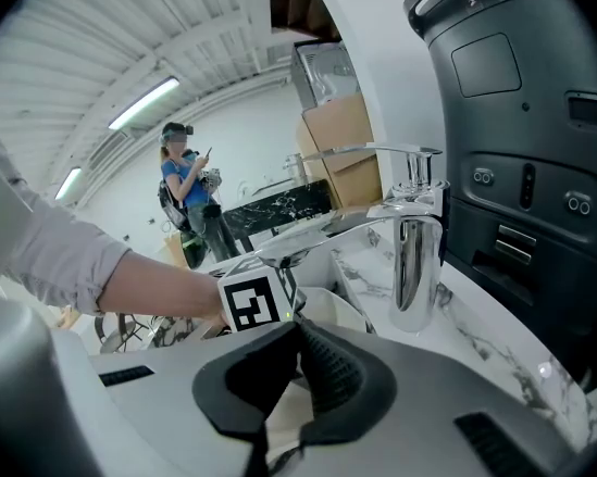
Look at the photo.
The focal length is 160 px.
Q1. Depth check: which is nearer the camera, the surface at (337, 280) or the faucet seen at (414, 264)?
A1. faucet seen at (414, 264)

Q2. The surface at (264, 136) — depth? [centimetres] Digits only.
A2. 276.7

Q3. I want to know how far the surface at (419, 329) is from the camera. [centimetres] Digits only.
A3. 14.0

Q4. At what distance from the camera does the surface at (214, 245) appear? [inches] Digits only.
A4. 57.0

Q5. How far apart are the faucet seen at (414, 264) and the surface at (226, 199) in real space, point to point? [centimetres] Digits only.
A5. 349.8

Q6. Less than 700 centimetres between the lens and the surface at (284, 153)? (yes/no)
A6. yes

